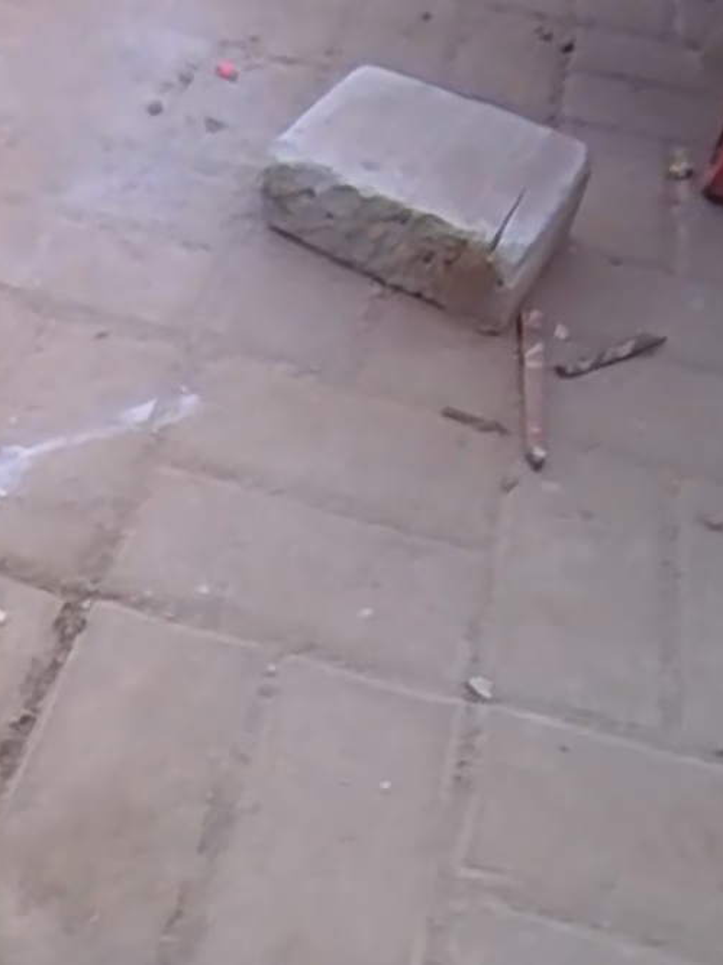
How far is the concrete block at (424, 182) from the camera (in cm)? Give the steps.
Endpoints: (279, 135), (554, 252)
Physical size ≈ 22.1 cm
Apparent size = √((554 − 279)² + (252 − 135)²) = 299 px
Focal length ≈ 1100 px
Distance from the camera = focal length × physical size ÷ apparent size = 1100 × 22.1 ÷ 299 = 81.3 cm
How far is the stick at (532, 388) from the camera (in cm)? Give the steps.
Endpoints: (531, 308), (536, 469)
Physical size ≈ 10.7 cm
Apparent size = √((536 − 531)² + (469 − 308)²) = 161 px
Distance from the camera = focal length × physical size ÷ apparent size = 1100 × 10.7 ÷ 161 = 73.1 cm
